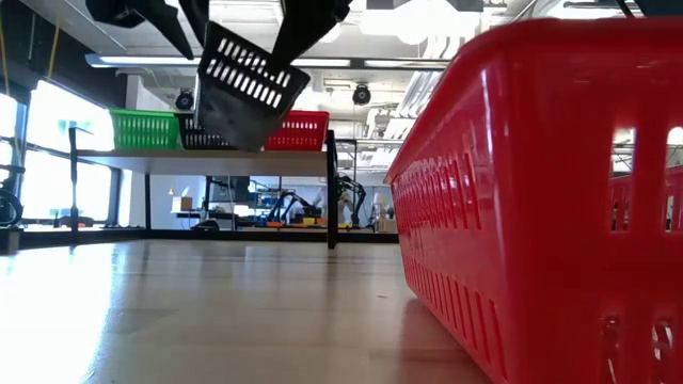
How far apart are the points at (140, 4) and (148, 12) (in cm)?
1.0
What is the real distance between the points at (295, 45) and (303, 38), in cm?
1.1
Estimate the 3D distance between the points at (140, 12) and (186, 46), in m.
0.055
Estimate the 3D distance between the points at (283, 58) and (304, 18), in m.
0.043
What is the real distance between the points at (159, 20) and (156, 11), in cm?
1.0
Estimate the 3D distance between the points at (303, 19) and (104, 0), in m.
0.236
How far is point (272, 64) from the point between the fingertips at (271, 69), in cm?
0.7
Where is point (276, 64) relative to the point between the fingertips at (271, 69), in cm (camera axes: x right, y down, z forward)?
0.7, -0.3, -0.6
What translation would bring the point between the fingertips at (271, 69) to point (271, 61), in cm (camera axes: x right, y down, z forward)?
0.2, -0.6, -0.8
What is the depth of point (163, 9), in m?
0.403
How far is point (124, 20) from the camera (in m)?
0.438
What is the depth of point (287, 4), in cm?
32.7
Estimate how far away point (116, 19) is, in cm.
42.3
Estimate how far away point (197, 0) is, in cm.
39.9
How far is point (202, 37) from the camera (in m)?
0.400
